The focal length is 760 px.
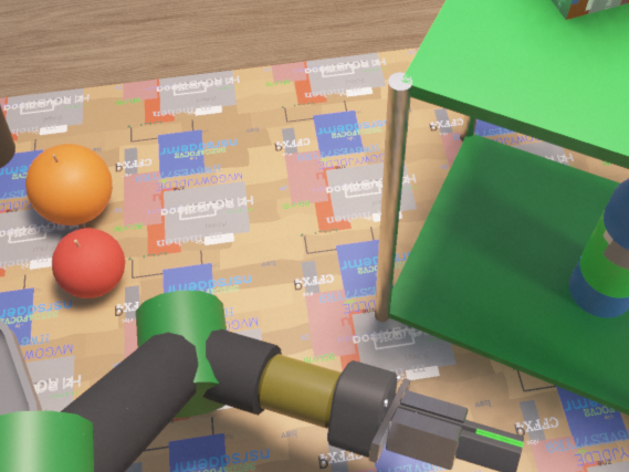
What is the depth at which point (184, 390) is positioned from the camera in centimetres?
52.1

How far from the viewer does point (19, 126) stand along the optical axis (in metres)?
0.85

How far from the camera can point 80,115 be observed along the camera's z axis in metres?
0.86

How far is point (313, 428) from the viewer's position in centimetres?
65.9

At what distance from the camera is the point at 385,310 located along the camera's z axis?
27.08 inches

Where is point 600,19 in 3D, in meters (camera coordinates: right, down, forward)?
(0.179, -0.135, 0.466)

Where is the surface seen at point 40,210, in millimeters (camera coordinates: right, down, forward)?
(-263, -24, 739)

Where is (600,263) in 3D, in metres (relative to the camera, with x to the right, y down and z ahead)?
(0.242, 0.023, 0.632)

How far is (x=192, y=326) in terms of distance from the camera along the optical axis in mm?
561

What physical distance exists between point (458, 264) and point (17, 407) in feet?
1.38

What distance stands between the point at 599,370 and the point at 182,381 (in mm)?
371

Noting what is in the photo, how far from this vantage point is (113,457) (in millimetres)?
430

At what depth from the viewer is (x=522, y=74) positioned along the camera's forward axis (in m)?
0.44

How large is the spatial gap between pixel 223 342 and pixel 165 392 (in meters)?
0.07

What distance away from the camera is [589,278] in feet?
2.16
